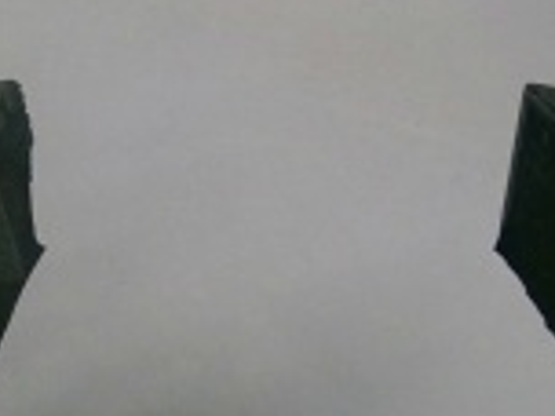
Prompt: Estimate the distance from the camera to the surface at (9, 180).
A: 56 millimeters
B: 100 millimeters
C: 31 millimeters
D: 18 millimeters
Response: B

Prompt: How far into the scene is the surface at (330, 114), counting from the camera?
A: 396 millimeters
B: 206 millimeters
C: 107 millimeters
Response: B

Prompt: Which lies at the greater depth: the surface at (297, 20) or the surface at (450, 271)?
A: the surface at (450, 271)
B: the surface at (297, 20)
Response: B

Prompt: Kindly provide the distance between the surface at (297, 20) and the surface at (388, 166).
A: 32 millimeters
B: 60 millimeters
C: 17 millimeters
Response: B

